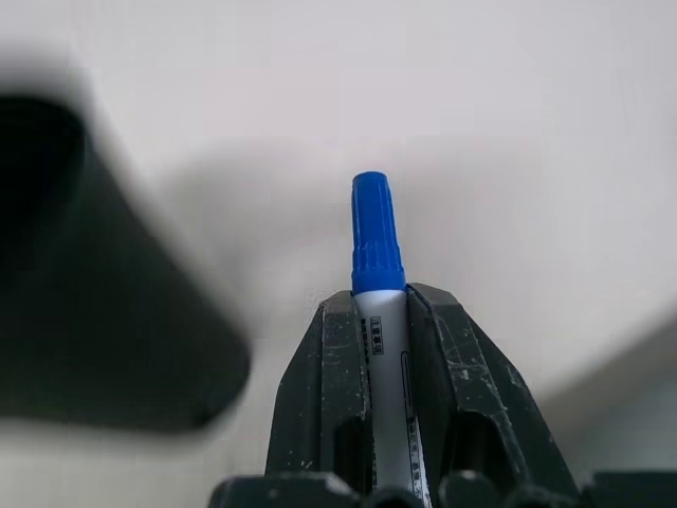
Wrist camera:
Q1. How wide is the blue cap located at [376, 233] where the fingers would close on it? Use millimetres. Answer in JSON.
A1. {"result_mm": 10}

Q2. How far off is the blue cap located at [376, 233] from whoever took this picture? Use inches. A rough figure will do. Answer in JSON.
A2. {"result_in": 4}

